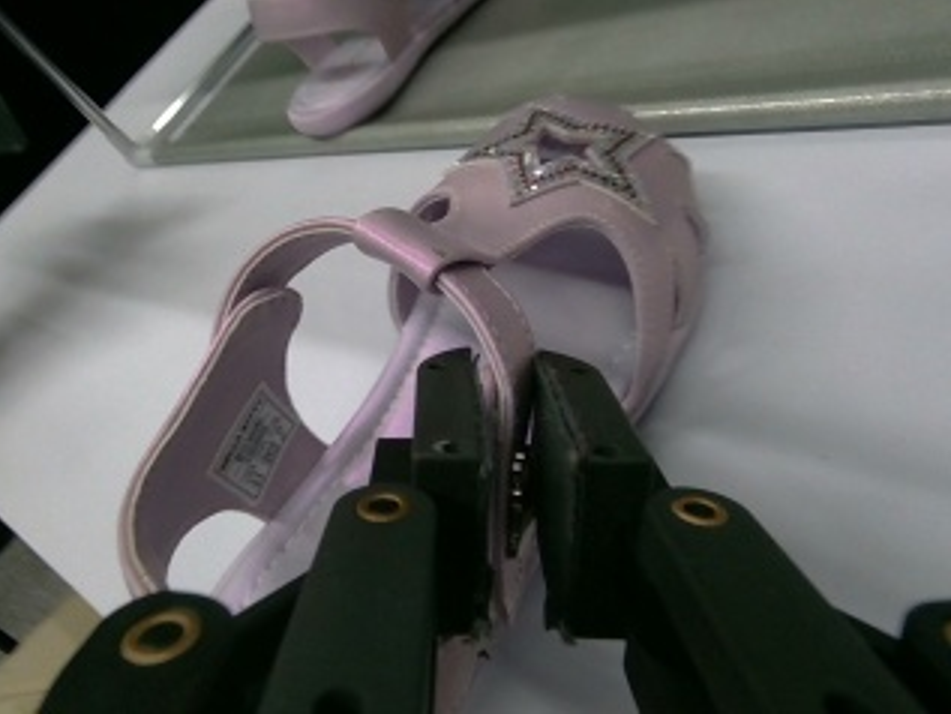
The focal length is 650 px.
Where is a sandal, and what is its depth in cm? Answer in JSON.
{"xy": [556, 226], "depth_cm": 13.1}
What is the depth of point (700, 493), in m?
0.072
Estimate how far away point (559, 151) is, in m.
0.157
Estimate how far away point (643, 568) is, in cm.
6.8
